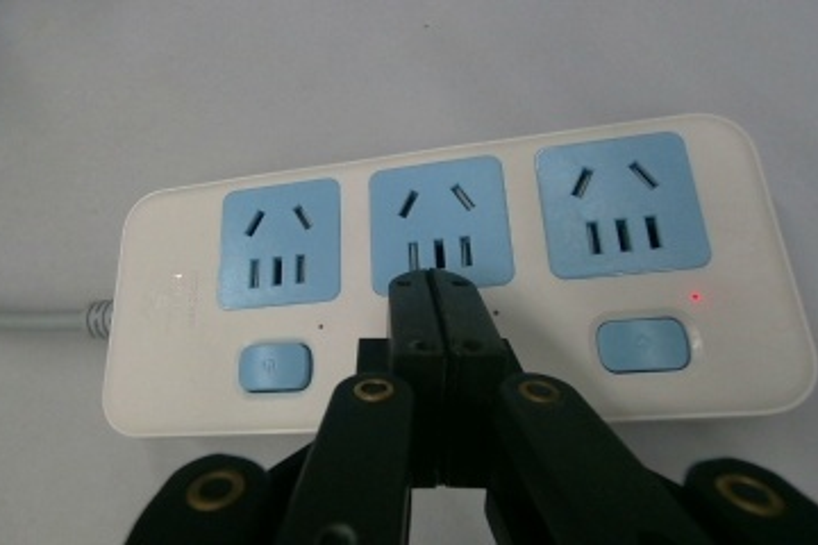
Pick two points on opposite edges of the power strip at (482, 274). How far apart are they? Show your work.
True size ≈ 16.4 cm
Edges: (117, 288), (786, 263)
Size in the image = √((786 - 117)² + (288 - 263)²) = 669 px
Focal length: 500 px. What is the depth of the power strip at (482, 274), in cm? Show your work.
Distance = focal length · true size / size in the image = 500 · 16.4 / 669 = 12.3 cm
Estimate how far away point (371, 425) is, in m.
0.062
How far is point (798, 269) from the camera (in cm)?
12.8
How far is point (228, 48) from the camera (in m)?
0.196
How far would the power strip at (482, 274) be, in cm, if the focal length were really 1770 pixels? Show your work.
Distance = focal length · true size / size in the image = 1770 · 16.4 / 669 = 43.4 cm
